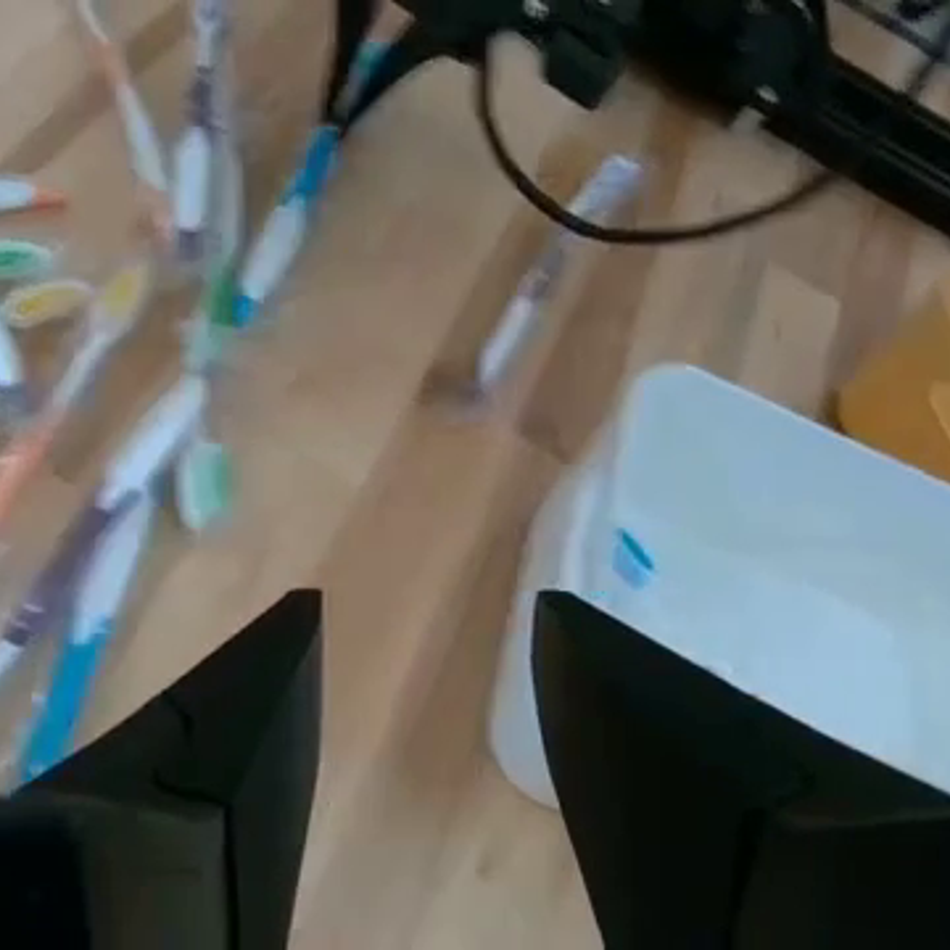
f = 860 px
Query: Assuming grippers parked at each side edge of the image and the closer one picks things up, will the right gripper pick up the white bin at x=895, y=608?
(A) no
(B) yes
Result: B
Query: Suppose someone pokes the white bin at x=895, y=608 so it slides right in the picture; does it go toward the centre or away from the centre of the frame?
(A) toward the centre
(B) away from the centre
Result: B
